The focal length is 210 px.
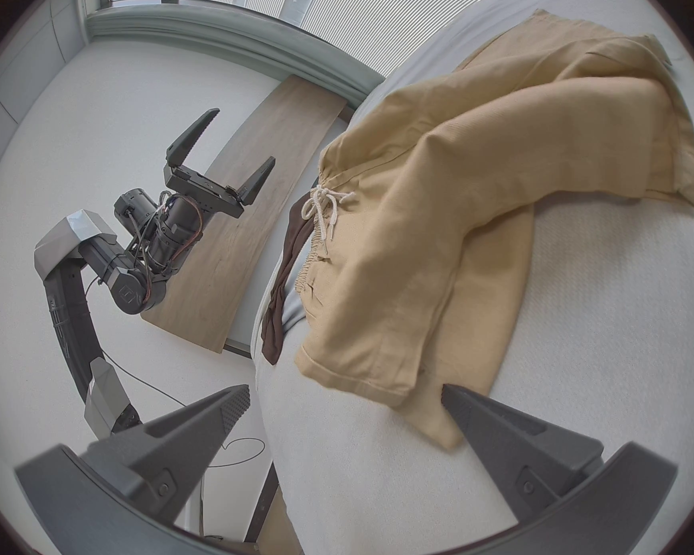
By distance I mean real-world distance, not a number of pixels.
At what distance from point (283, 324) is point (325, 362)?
0.311 m

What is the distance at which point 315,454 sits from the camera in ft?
0.499

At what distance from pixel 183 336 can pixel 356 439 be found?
2.902ft

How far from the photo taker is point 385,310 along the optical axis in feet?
0.306

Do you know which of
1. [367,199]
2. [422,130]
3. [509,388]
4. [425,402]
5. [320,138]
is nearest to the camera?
[509,388]

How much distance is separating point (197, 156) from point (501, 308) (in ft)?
3.904

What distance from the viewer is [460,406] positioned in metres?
0.070

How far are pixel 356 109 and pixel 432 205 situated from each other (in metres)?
1.385

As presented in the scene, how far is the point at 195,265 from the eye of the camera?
72.9 cm

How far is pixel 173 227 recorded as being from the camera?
18.9 centimetres

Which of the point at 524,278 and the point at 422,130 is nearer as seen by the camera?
the point at 524,278

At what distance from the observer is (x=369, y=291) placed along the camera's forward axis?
3.51 inches

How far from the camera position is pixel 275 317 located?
389mm

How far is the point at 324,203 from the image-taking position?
0.314 m

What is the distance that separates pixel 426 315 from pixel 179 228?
25.9 centimetres

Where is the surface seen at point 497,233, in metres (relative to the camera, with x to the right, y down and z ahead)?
(0.084, -0.025, 0.100)

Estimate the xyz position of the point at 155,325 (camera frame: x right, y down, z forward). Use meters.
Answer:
(-0.787, 0.189, 0.641)

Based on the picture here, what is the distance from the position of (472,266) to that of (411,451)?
10.9cm

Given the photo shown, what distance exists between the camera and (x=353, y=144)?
0.792 ft

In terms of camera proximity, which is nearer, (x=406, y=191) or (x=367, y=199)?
(x=406, y=191)

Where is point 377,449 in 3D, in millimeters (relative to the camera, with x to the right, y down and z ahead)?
(20, 109, 106)

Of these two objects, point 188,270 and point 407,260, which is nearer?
point 407,260

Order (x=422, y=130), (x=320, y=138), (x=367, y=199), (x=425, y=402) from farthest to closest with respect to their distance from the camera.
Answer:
(x=320, y=138) > (x=367, y=199) > (x=422, y=130) > (x=425, y=402)
